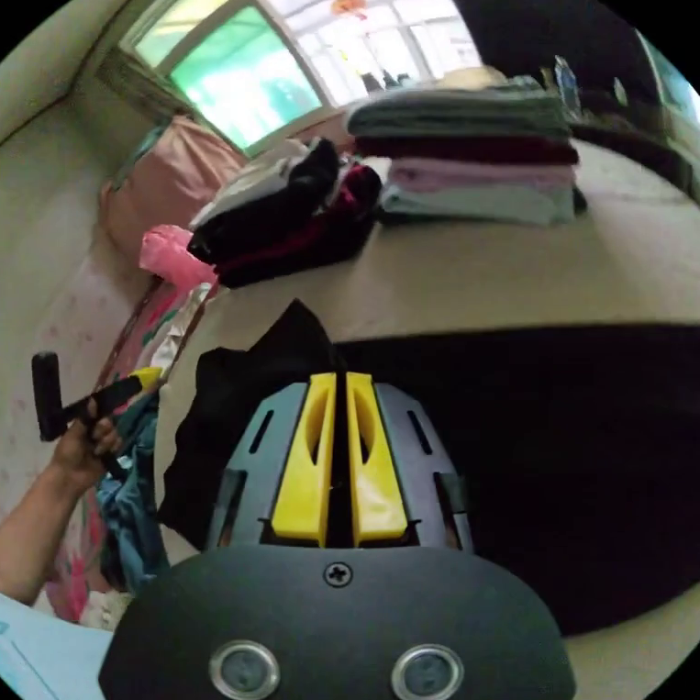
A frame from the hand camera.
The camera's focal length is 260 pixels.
the point at (203,275) farther than the point at (380,205) by: 51.5 centimetres
closer to camera (the point at (227,289) vs the point at (170,269)): the point at (227,289)
the point at (474,166) depth (from camera): 38.6 centimetres
the point at (383,338) depth (from camera): 39.2 centimetres
the point at (249,223) z-depth: 54.3 centimetres
the point at (383,338) to the point at (249,223) dist: 42.8 centimetres
